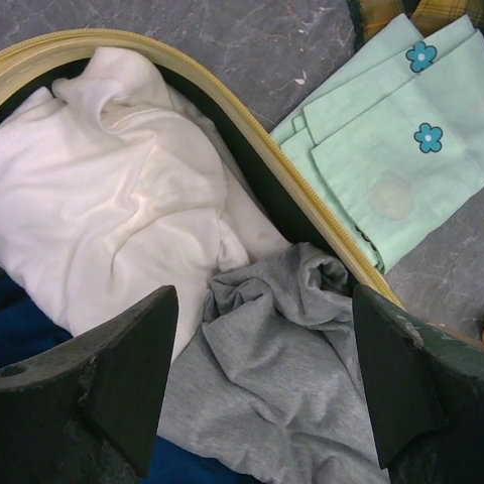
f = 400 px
> Mirror this picture across its horizontal midline: is the mint garment at column 426, row 148 now left or right of centre?
Right.
> Laying a cloth over one half of the frame, right or left, which half leaves the mint garment at column 426, row 148 uncovered?
Left.
> Dragging the white garment at column 98, row 196 to the left in the image: away from the centre or toward the centre?
Away from the centre.
